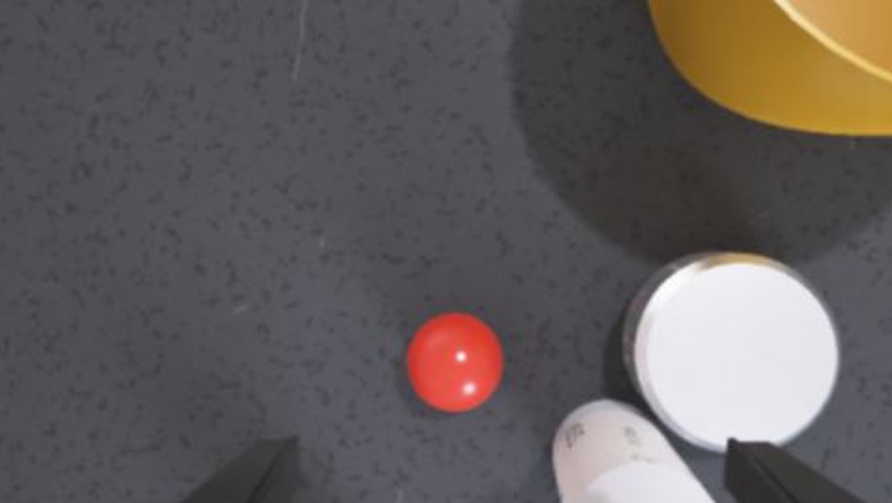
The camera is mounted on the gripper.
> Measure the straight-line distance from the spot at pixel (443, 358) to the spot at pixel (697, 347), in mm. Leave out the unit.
107
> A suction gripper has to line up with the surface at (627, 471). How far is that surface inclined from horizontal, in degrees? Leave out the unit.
89
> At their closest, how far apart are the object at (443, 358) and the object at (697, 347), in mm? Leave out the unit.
57
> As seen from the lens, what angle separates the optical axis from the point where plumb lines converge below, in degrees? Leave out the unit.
6
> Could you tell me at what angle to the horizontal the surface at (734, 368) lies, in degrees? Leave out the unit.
0
